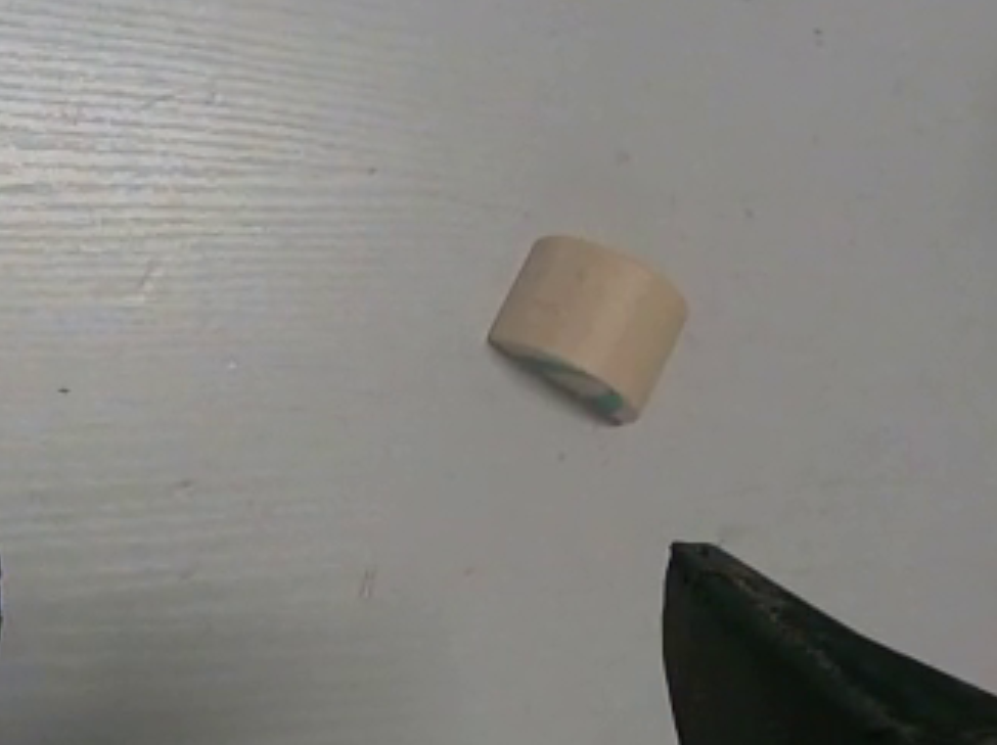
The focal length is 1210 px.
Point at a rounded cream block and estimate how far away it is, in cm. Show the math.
Position in the image: (590, 323)
Opposite edges: (516, 282), (667, 364)
Apparent size = sqrt((667 - 516)^2 + (364 - 282)^2) = 172 px
Physical size: about 4.0 cm
Distance from the camera = focal length * physical size / apparent size = 1210 * 4.0 / 172 = 28.1 cm
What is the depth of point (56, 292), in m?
0.252
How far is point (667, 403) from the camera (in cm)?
30.6
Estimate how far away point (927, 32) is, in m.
0.332
